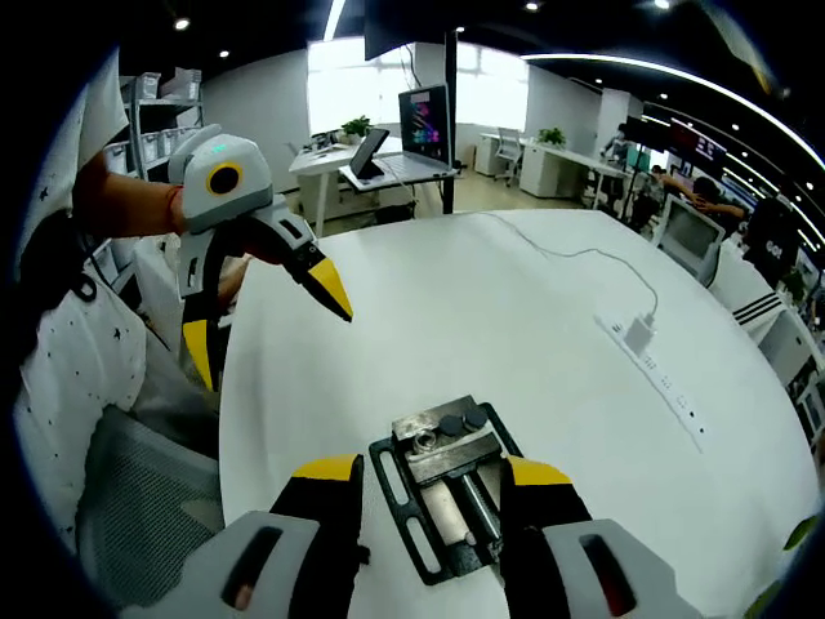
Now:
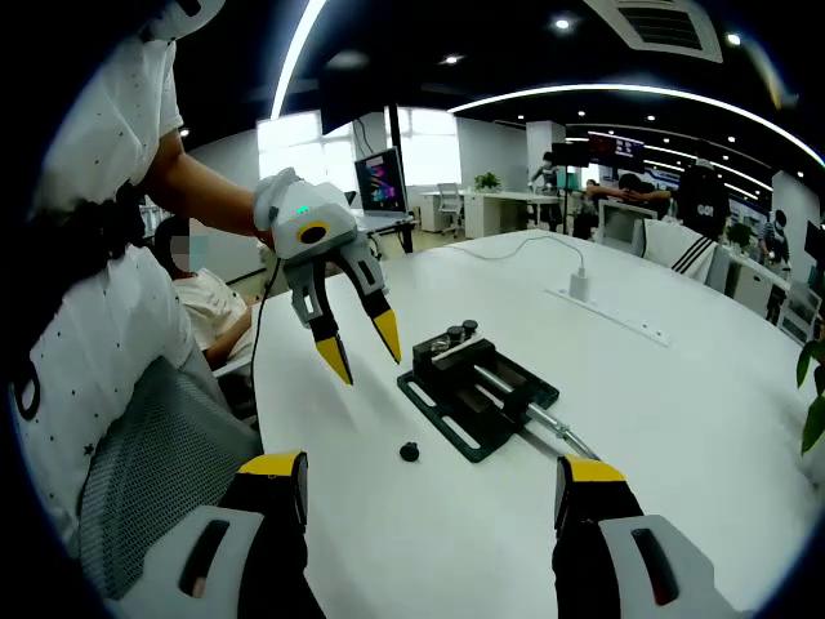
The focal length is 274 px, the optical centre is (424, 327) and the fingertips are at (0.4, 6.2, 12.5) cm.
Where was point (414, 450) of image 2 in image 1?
[365, 551]
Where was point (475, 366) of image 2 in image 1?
[464, 478]
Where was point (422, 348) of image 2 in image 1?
[401, 432]
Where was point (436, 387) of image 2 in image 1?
[411, 481]
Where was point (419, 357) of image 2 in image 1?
[396, 442]
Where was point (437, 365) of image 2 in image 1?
[413, 470]
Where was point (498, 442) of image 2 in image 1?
[461, 571]
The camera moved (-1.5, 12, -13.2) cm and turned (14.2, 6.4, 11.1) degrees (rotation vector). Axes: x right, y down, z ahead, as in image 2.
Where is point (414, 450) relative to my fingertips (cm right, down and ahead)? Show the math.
Same point in image 1: (365, 551)
Lens distortion: too large to triangulate
Depth by eye ≈ 23.7 cm
Right of the camera ≈ -1.0 cm
Down from the camera ≈ 11.4 cm
From the fingertips = (right, down, depth) - fingertips = (-1.0, 11.4, 23.7) - (0.4, 6.2, 12.5) = (-1.4, 5.2, 11.2) cm
Between the fingers? no
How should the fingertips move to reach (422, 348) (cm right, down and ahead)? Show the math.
Same point in image 1: (401, 432)
Lens distortion: small
Without the rotation = (401, 432) rotated by (-14.2, -6.4, -11.1) degrees = (396, 528)
Disparity in y = 528 - 348 = 180 px
Pixels from centre = 528 - 327 = 201 px
Depth = (focal length * move down - pixels from centre * move ahead) / disparity = (274 * 12 - 201 * (-13.2)) / 180 = (3288 - (-2653.2)) / 180 = 5941.2 / 180 = 33.0 cm
Right of the camera = (x - centre x) * depth / focal length = (422 - 424) * 33.0 / 274 = -0.2 cm
Down from the camera = (y - centre y) * depth / focal length = (348 - 327) * 33.0 / 274 = 2.5 cm
From the fingertips = (right, down, depth) - fingertips = (-0.2, 2.5, 33.0) - (0.4, 6.2, 12.5) = (-0.6, -3.7, 20.5) cm
Between the fingers? no
